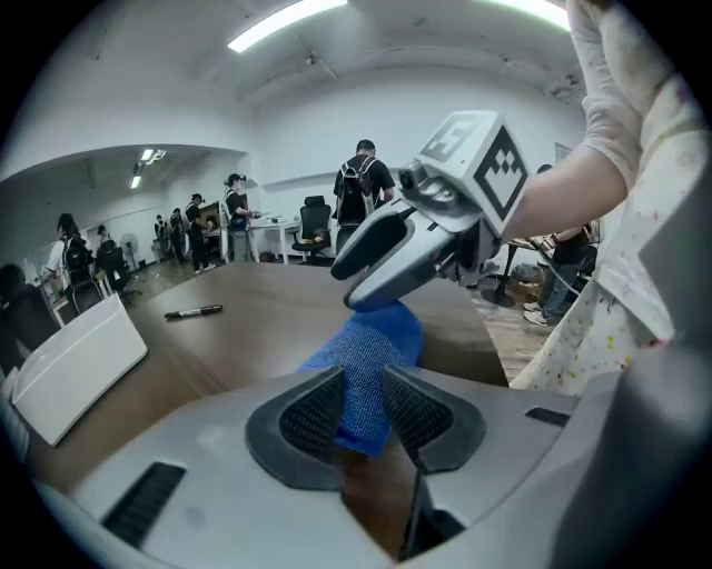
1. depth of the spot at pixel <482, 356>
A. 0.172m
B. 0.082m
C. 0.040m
A
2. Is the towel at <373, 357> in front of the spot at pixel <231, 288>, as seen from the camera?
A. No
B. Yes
B
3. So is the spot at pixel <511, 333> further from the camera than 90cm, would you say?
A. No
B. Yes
B
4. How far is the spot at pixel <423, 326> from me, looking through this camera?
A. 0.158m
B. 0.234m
B
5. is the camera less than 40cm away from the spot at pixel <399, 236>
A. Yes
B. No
A
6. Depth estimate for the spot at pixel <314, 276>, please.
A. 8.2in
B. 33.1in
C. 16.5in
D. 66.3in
C
